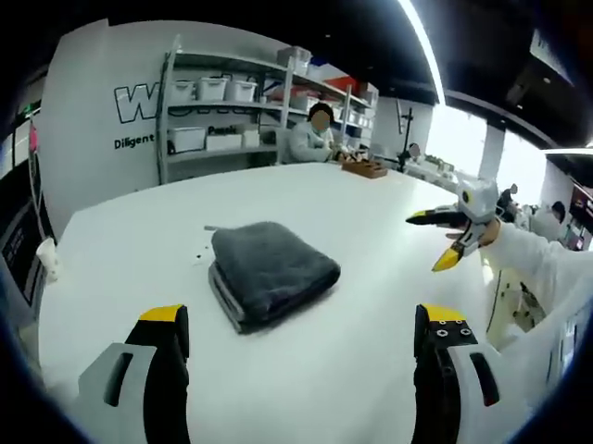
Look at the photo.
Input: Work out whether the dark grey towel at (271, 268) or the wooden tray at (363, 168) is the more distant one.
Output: the wooden tray
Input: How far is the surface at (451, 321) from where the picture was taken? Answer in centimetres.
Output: approx. 7.3 cm
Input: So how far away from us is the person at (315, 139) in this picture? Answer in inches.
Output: approx. 63.4 in
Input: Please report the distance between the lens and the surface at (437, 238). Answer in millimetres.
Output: approx. 567 mm
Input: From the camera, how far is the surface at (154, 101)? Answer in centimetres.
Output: approx. 147.7 cm
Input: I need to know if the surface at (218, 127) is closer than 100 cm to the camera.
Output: no
